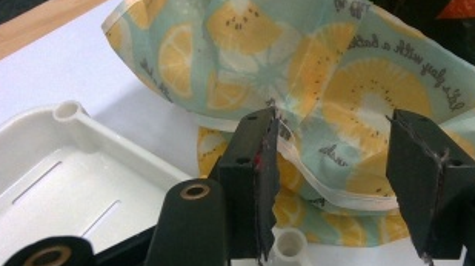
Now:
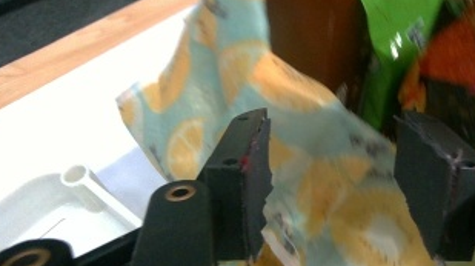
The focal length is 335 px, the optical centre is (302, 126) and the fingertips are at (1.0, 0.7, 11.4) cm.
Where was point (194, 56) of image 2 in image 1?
out of view
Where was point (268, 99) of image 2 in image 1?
out of view
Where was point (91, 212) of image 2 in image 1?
[87, 153]
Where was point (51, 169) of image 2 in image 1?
[42, 106]
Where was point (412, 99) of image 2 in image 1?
out of view
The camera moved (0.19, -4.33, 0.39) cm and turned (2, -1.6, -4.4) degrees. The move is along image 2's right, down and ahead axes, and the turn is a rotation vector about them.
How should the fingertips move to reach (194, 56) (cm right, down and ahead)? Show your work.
Same point in image 1: out of view, so can't triangulate
Depth by eye ~ 15.0 cm
Right of the camera = (x - centre x) * depth / focal length = (194 - 302) * 15.0 / 335 = -4.8 cm
Down from the camera = (y - centre y) * depth / focal length = (56 - 126) * 15.0 / 335 = -3.1 cm
From the fingertips = (right, down, depth) - fingertips = (-4.8, -3.1, 15.0) - (1.0, 0.7, 11.4) = (-5.8, -3.8, 3.6) cm
Between the fingers? no
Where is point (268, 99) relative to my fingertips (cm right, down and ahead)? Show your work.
Same point in image 1: out of view, so can't triangulate
Depth by eye ~ 11.9 cm
Right of the camera = (x - centre x) * depth / focal length = (268 - 302) * 11.9 / 335 = -1.2 cm
Down from the camera = (y - centre y) * depth / focal length = (99 - 126) * 11.9 / 335 = -1.0 cm
From the fingertips = (right, down, depth) - fingertips = (-1.2, -1.0, 11.9) - (1.0, 0.7, 11.4) = (-2.2, -1.7, 0.5) cm
Between the fingers? maybe
